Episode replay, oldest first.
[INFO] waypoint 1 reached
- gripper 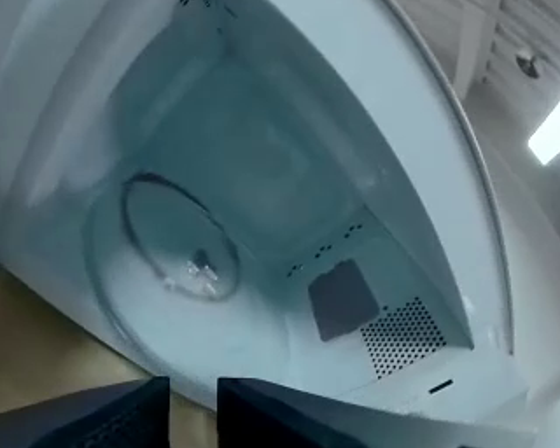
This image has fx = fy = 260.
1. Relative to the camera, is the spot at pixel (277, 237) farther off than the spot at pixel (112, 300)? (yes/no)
yes
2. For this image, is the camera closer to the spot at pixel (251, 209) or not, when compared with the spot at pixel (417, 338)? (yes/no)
no
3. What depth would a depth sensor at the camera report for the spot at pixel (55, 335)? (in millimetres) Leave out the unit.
130
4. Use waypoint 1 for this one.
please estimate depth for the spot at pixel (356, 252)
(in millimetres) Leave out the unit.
351
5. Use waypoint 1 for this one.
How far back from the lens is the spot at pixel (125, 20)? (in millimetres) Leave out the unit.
72
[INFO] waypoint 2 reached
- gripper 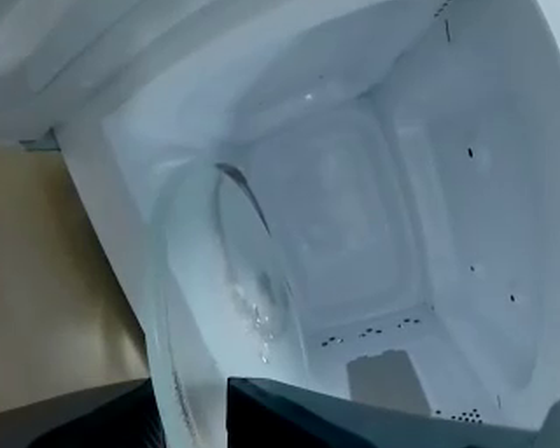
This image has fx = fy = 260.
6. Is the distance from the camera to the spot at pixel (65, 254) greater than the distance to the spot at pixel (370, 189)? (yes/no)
no
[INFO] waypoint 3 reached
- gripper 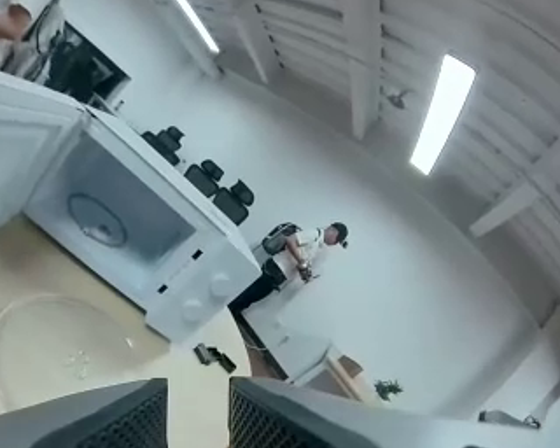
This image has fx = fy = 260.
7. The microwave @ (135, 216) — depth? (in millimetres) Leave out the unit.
654
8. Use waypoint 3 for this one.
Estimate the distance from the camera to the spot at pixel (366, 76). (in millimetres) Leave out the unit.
2473
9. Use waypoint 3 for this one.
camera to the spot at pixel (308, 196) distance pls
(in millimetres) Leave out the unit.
3280
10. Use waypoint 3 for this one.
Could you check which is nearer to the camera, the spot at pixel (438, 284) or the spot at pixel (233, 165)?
spot at pixel (438, 284)
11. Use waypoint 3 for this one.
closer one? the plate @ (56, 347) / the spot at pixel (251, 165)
plate @ (56, 347)
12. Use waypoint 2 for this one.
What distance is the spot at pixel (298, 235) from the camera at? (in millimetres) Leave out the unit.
354
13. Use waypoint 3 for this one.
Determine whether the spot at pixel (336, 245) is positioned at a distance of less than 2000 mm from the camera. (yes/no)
no
